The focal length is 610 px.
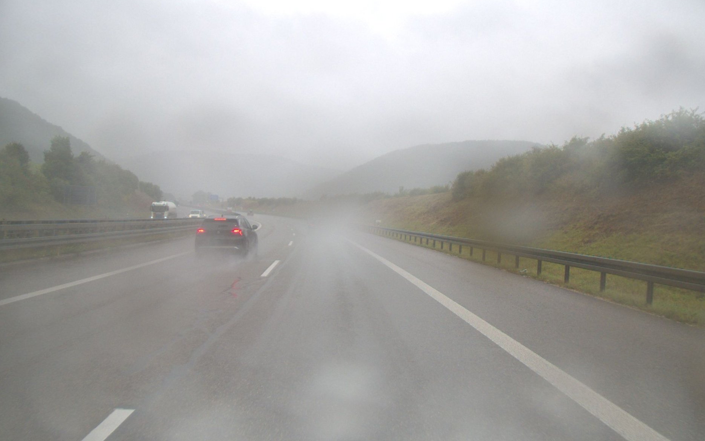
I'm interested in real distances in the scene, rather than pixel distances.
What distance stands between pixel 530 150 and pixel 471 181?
13761 millimetres

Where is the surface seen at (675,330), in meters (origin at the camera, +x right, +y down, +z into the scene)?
(4.56, 1.49, 8.58)

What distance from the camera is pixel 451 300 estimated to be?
11.5m

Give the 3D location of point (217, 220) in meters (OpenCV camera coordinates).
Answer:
(-4.48, 0.00, 20.18)

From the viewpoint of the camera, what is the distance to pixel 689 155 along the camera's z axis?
24425 mm

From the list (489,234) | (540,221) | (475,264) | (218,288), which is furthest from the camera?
(489,234)

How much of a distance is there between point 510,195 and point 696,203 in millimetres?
25157

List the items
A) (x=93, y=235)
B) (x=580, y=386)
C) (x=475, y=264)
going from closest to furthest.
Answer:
(x=580, y=386) < (x=475, y=264) < (x=93, y=235)

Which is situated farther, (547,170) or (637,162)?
(547,170)

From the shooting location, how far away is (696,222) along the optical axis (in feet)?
62.4

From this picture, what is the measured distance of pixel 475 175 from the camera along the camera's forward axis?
59.6 metres

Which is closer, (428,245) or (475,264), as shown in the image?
(475,264)

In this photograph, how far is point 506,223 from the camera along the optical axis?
36546 mm

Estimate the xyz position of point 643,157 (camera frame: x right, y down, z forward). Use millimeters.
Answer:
(12693, -2623, 26480)

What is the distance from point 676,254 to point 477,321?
36.1 feet

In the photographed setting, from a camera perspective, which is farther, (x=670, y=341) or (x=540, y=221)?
(x=540, y=221)

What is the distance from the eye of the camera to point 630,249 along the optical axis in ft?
65.7

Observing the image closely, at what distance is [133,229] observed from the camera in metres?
32.6

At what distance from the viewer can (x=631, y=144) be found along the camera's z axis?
27895 millimetres

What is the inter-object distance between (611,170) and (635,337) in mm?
23360

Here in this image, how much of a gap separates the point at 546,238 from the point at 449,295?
57.3ft

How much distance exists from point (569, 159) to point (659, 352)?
32.7m

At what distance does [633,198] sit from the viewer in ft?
85.9
